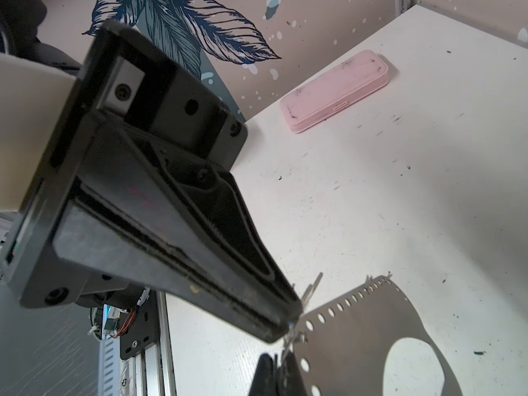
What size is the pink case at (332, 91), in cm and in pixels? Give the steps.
Actual span ≈ 20.3 cm
Edges: (285, 118), (383, 62)
Span in the image = √((383 - 285)² + (118 - 62)²) = 113 px
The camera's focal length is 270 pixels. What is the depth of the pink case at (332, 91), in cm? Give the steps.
Distance = focal length × actual span / span in the image = 270 × 20.3 / 113 = 48.5 cm
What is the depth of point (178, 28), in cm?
52.6
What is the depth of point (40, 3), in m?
0.130
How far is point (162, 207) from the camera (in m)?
0.085
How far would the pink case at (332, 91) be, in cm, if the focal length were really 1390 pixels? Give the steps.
Distance = focal length × actual span / span in the image = 1390 × 20.3 / 113 = 249.7 cm
